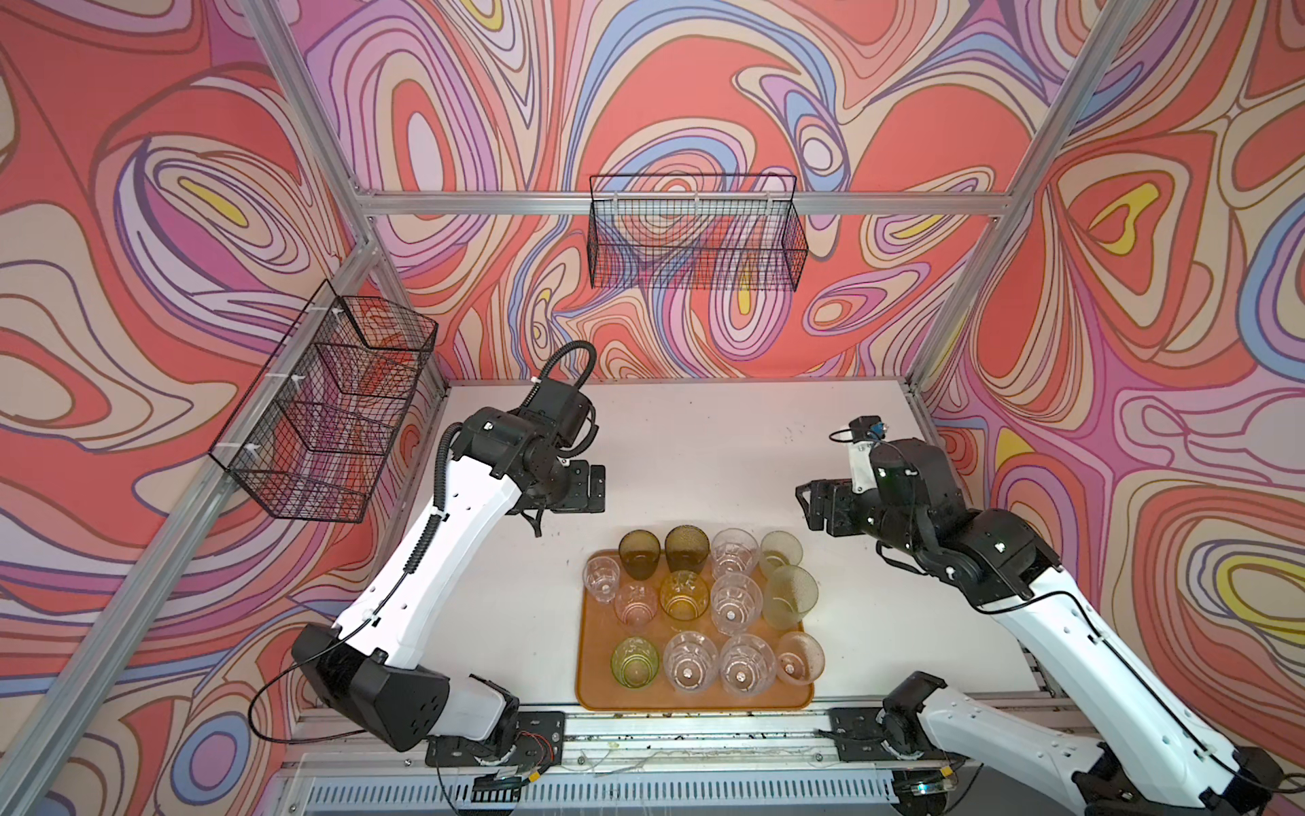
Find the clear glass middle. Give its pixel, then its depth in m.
(732, 547), 0.905 m
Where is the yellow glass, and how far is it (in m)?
(684, 596), 0.879 m
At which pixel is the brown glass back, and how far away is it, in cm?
(641, 552), 90.3 cm
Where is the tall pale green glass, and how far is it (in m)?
(790, 593), 0.876 m
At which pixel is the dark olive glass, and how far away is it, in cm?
(686, 547), 90.7 cm
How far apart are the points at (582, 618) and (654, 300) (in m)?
0.670
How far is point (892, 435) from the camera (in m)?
1.135
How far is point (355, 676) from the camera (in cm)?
38.3
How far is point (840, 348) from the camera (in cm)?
120.1
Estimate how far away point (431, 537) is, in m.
0.432
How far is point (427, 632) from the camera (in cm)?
40.1
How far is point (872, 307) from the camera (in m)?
1.121
